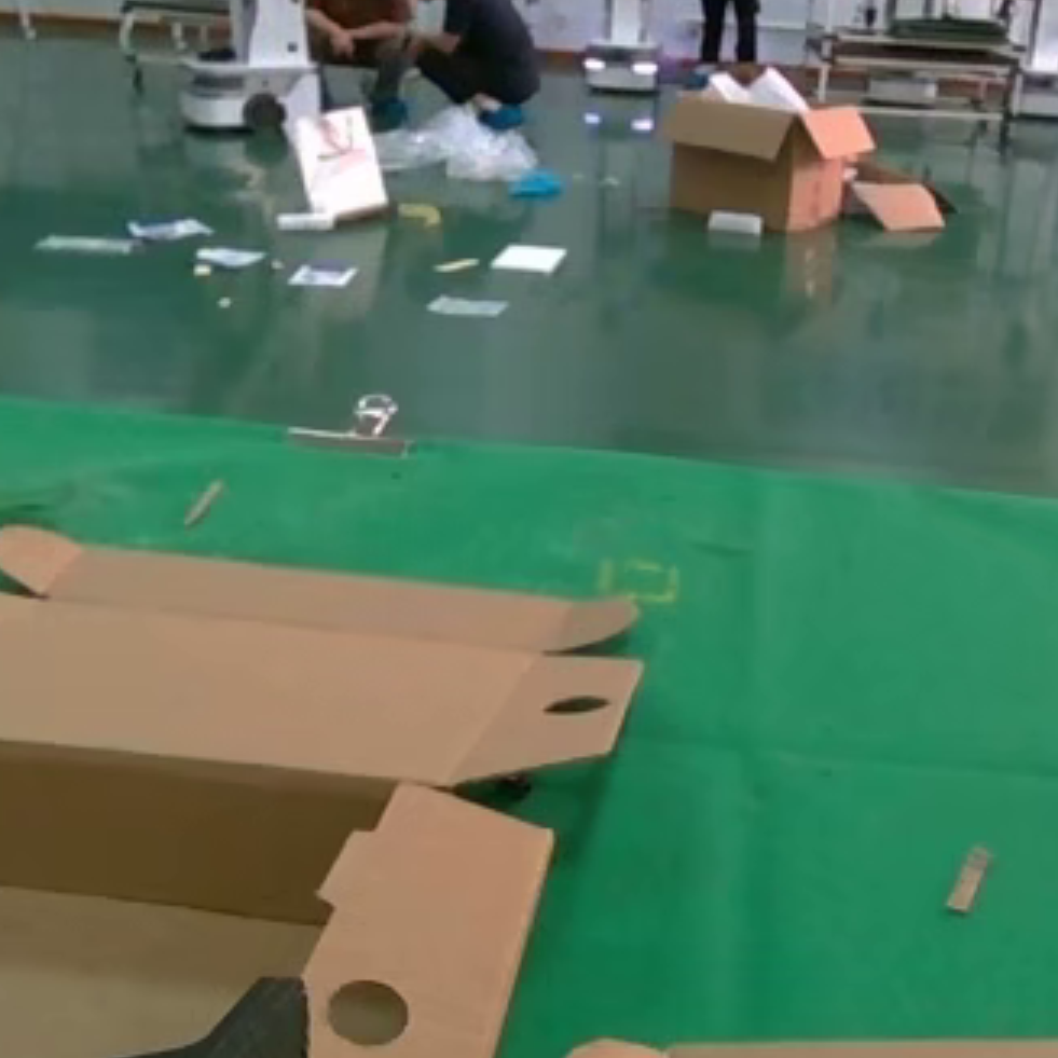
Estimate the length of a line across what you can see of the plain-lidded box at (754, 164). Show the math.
Physical size ≈ 55.1 cm
Edges: (674, 157), (842, 172)
Size in pixels = √((842 - 674)² + (172 - 157)²) = 169 px
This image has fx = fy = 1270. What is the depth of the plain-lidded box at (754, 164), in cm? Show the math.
Depth = focal length × physical size / size in pixels = 1270 × 55.1 / 169 = 414.1 cm
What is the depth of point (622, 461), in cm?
75.9
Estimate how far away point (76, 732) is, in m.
0.41
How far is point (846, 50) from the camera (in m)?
5.37
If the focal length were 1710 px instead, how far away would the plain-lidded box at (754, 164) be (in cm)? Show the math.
Depth = focal length × physical size / size in pixels = 1710 × 55.1 / 169 = 557.5 cm
